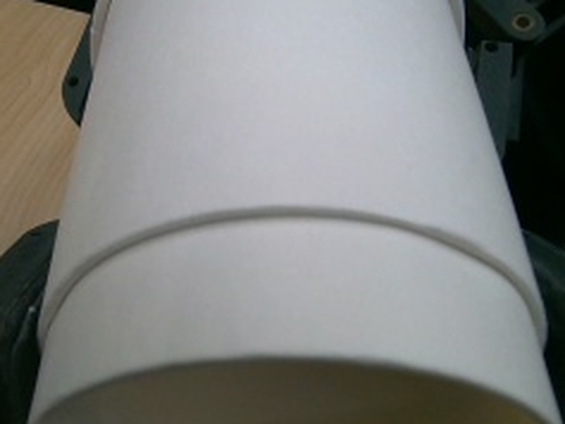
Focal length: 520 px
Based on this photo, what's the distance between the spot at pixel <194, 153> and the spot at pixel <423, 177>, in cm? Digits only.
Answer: 2.7
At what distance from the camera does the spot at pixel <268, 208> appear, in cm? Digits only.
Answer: 5.6
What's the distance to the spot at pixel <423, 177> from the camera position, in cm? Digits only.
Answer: 6.3
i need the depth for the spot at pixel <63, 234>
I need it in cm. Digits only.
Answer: 6.8
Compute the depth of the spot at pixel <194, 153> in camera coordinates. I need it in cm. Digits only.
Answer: 6.1
